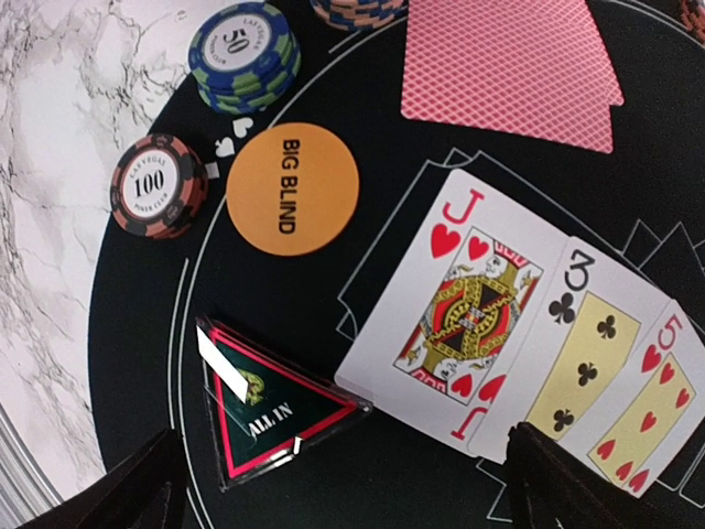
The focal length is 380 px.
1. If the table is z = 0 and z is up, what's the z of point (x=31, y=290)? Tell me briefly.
It's 0mm up.
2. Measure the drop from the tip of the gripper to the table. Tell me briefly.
The tips are 38mm up.
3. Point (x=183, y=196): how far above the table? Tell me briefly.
It's 16mm up.
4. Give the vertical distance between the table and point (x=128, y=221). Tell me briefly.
Its height is 16mm.
